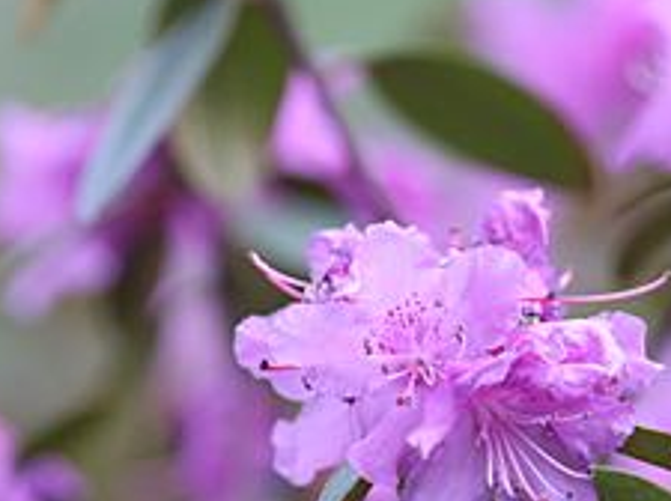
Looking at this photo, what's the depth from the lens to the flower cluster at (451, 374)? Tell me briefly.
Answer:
I'd estimate 33 centimetres.
